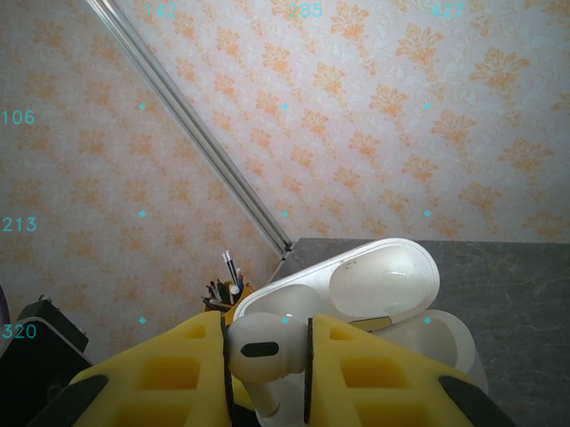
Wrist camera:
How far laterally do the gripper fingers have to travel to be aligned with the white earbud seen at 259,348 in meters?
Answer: 0.003 m to the left
